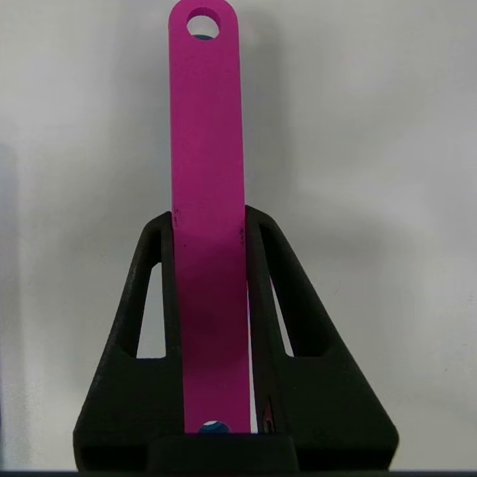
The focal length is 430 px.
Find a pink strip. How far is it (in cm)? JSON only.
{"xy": [207, 154], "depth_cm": 12.3}
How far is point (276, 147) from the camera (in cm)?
13.8
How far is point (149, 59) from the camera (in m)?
0.140
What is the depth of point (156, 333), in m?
0.141
